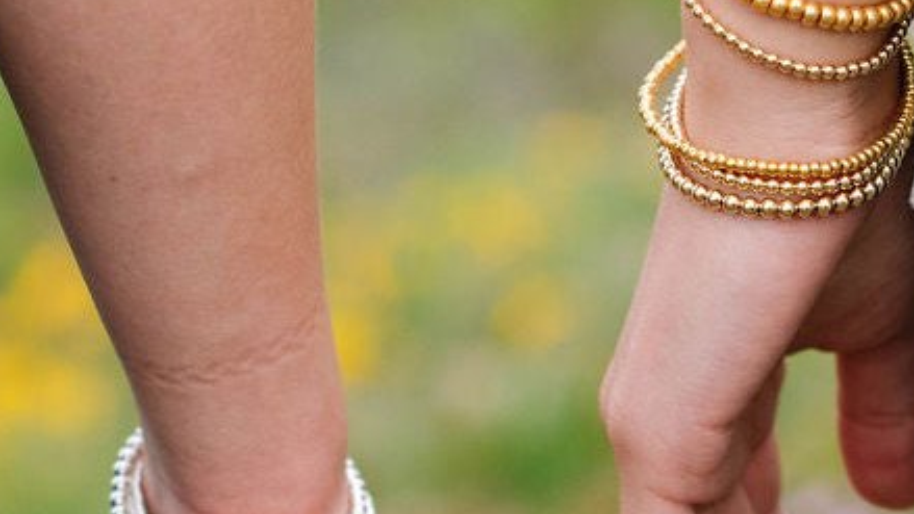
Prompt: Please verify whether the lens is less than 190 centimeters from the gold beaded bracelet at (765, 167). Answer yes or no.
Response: Yes

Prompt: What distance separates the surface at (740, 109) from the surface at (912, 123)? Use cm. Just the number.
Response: 4.9

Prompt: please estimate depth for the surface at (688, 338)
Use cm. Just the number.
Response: 94.4

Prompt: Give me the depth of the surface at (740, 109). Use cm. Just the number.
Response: 92.5

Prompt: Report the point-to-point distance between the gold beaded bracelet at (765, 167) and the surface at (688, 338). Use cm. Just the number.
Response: 4.8

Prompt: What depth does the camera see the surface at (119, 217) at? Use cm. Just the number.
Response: 89.7

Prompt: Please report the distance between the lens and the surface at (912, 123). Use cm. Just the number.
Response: 94.8

